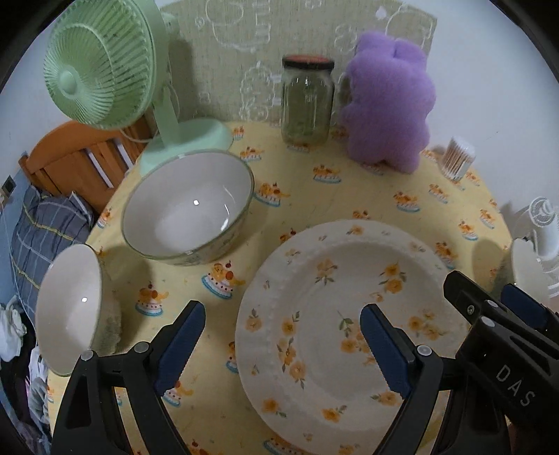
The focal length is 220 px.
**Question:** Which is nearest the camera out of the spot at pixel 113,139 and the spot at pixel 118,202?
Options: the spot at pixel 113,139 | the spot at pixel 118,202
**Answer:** the spot at pixel 118,202

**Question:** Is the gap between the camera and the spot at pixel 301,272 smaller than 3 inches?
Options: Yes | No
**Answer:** No

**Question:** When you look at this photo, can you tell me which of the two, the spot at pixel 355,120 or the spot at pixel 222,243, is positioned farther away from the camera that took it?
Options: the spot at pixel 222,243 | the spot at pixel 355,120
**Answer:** the spot at pixel 355,120

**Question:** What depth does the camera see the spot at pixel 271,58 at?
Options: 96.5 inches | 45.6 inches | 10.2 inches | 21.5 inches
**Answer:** 10.2 inches

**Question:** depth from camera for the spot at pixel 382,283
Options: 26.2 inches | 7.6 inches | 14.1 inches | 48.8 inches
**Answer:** 7.6 inches

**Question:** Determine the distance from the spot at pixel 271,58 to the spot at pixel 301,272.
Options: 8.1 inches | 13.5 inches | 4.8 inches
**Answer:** 13.5 inches

